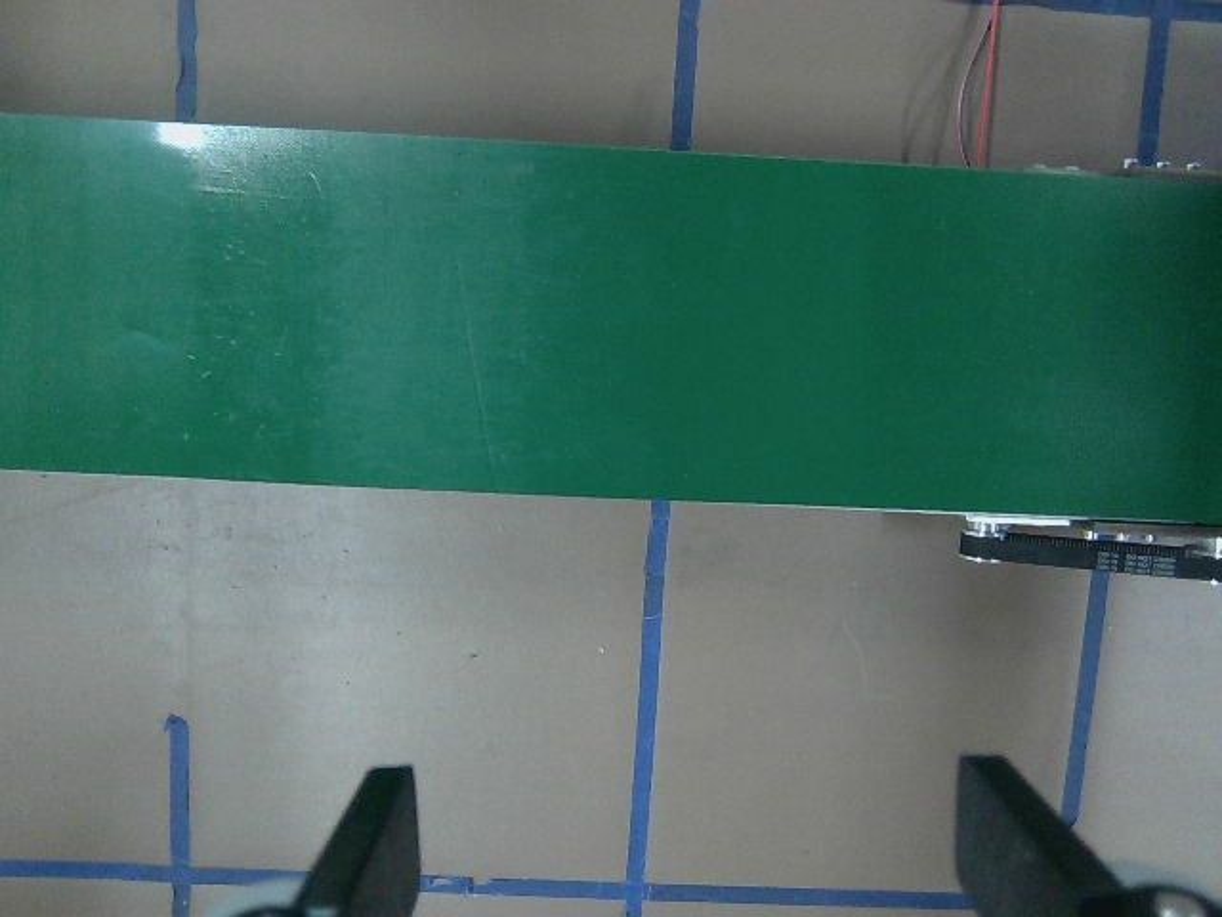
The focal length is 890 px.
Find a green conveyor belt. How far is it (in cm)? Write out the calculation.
Location: (243, 304)
Edges: (602, 495), (619, 152)
Size in pixels = sqrt((619 - 602)**2 + (495 - 152)**2) = 343 px
Real size ~ 14.5 cm
Depth = focal length * real size / size in pixels = 890 * 14.5 / 343 = 37.6 cm
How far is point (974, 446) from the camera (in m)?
0.39
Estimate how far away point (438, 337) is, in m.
0.38
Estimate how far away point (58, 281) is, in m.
0.37
